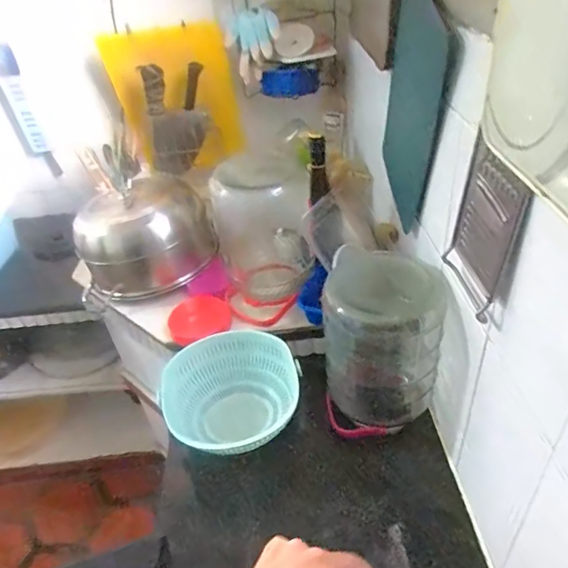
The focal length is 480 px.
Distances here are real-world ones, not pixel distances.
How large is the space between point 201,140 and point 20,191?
1.955 feet

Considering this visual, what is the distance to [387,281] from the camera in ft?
2.098

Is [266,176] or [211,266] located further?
[211,266]

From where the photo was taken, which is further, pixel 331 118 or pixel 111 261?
pixel 331 118

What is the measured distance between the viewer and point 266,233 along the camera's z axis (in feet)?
3.127

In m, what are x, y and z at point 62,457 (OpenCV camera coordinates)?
(-0.743, 0.583, 1.599)

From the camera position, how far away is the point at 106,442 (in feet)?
5.245

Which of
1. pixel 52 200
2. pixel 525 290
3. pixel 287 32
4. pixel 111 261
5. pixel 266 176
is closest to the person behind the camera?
pixel 525 290

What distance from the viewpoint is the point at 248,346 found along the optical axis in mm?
862

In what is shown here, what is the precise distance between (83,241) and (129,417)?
82.3cm

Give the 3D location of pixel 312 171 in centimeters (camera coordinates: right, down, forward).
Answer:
(5.1, -19.9, 83.9)

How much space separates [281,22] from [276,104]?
187 millimetres

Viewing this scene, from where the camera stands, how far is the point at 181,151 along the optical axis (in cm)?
121.2

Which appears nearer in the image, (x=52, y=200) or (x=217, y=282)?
(x=217, y=282)

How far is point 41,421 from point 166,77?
3.878 ft

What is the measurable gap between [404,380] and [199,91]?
850 millimetres

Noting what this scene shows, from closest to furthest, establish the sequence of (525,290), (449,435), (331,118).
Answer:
(525,290) → (449,435) → (331,118)

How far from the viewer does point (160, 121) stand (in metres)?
1.102

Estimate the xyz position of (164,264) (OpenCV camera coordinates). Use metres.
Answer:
(-0.240, -0.039, 0.955)

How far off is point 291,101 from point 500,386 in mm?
869

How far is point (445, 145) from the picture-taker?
630 millimetres

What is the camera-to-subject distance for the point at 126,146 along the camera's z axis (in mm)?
1133

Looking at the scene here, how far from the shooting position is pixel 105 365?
140.4 centimetres
